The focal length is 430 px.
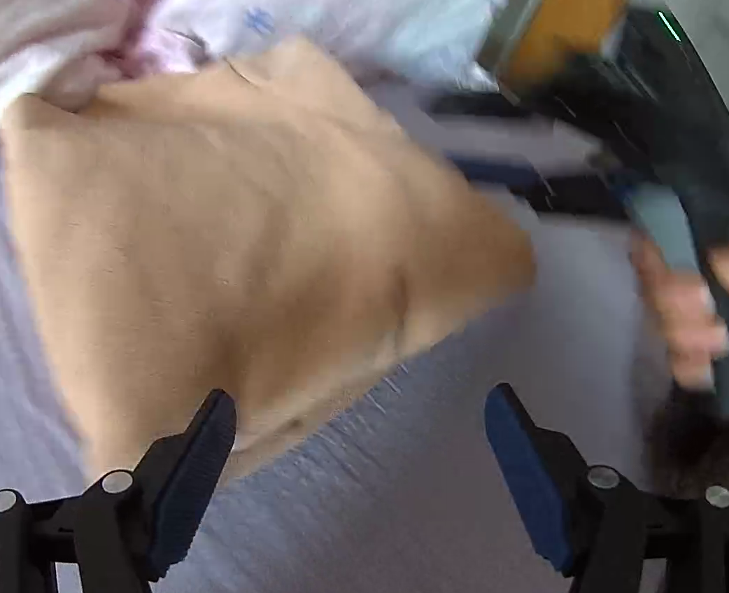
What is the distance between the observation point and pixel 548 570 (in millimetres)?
152

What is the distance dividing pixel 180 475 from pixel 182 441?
11 millimetres

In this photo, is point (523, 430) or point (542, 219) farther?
point (542, 219)

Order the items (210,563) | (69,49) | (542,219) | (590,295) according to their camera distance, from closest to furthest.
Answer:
(210,563), (69,49), (590,295), (542,219)

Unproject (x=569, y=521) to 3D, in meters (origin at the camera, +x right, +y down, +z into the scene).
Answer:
(0.038, 0.041, 0.065)

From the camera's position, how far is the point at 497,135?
0.434m

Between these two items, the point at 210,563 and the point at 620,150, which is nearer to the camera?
the point at 210,563

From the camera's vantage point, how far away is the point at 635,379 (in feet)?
0.843

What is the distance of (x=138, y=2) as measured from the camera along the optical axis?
0.227 metres

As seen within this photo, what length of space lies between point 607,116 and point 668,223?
58 millimetres

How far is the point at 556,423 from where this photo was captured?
207mm

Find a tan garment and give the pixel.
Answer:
(238, 246)

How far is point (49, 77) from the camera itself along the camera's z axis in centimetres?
18.4

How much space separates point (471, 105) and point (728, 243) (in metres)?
0.140

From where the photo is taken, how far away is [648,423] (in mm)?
233

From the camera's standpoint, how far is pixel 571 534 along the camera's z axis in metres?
0.063

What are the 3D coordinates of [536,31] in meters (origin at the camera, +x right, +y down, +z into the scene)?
(0.739, -1.119, 1.476)

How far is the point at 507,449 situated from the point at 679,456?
0.757 feet
